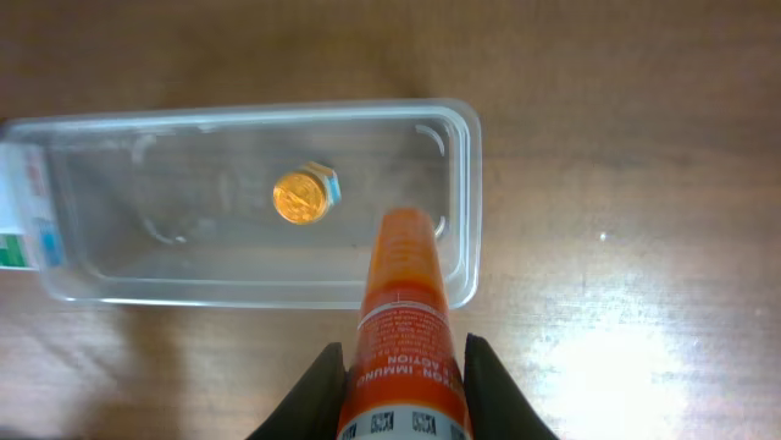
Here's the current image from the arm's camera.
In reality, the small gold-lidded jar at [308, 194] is 5.5 cm wide.
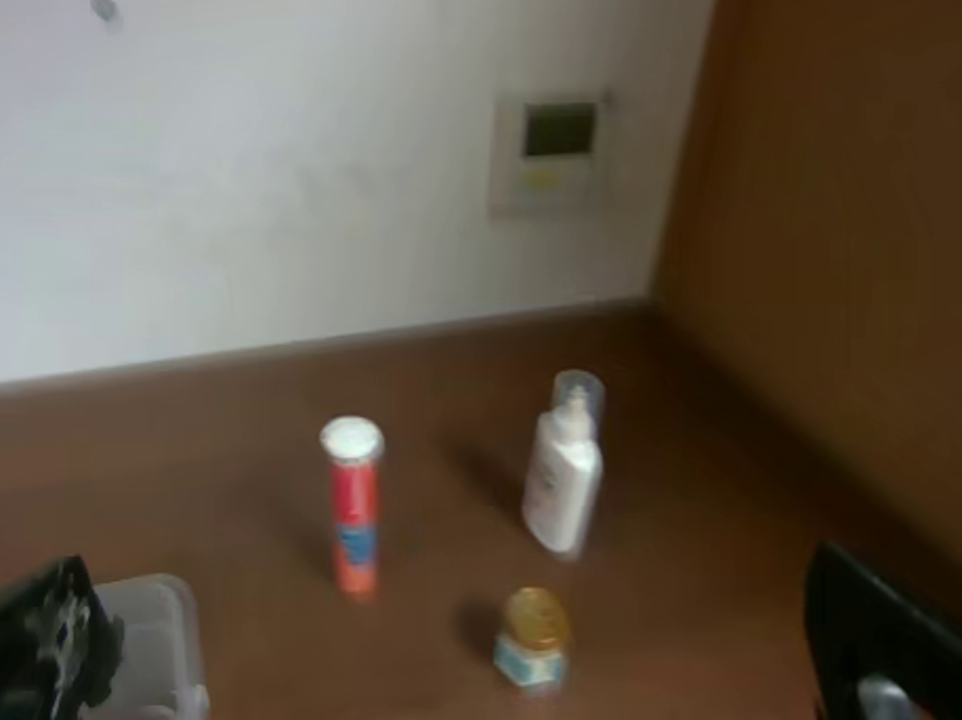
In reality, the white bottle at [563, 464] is 5.0 cm wide.
